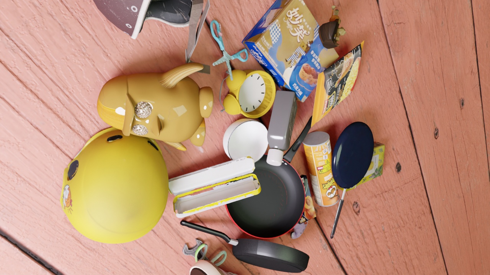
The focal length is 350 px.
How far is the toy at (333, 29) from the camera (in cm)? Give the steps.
Edge pixels: (338, 9), (320, 40)
Actual span across the view ≈ 8.2 cm
Apparent span = √((338 − 320)² + (40 − 9)²) = 36 px
Depth = focal length × actual span / apparent span = 350 × 8.2 / 36 = 79.7 cm
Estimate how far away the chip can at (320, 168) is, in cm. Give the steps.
Edge pixels: (314, 131), (327, 207)
Actual span across the view ≈ 22.2 cm
Apparent span = √((327 − 314)² + (207 − 131)²) = 77 px
Depth = focal length × actual span / apparent span = 350 × 22.2 / 77 = 100.9 cm
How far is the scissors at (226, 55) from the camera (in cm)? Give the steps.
Edge pixels: (210, 23), (247, 59)
Actual span across the view ≈ 11.5 cm
Apparent span = √((247 − 210)² + (59 − 23)²) = 52 px
Depth = focal length × actual span / apparent span = 350 × 11.5 / 52 = 77.4 cm
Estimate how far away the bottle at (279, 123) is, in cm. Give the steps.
Edge pixels: (288, 91), (273, 165)
Actual span across the view ≈ 18.4 cm
Apparent span = √((288 − 273)² + (165 − 91)²) = 76 px
Depth = focal length × actual span / apparent span = 350 × 18.4 / 76 = 84.7 cm
